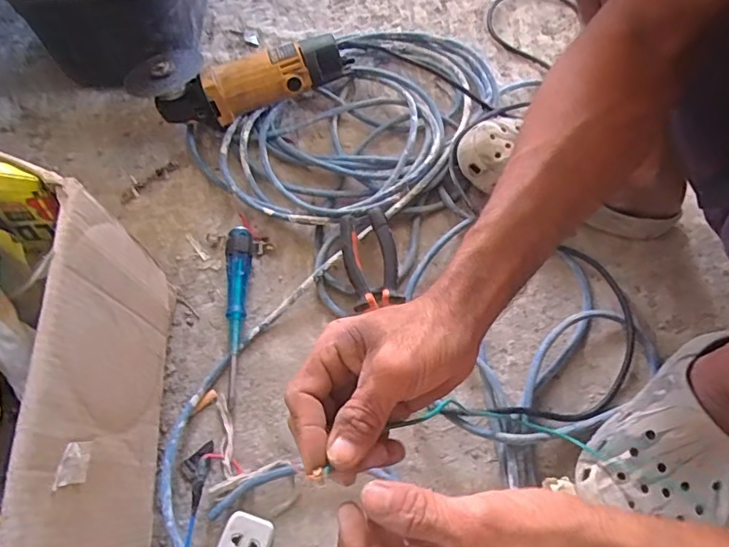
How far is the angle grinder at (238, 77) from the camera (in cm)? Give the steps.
Opposite edges: (163, 120), (337, 42)
Physical span parallel to the image plane: about 24.6 cm
Span in the image = sqrt((337 - 163)^2 + (120 - 42)^2) = 191 px
Focal length: about 500 px
Distance = focal length * physical span / span in the image = 500 * 24.6 / 191 = 64.4 cm
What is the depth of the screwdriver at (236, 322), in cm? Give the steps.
Opposite edges: (233, 228), (233, 407)
Physical span parallel to the image plane: about 19.3 cm
Span in the image = 407 - 228 = 179 px
Distance = focal length * physical span / span in the image = 500 * 19.3 / 179 = 53.9 cm
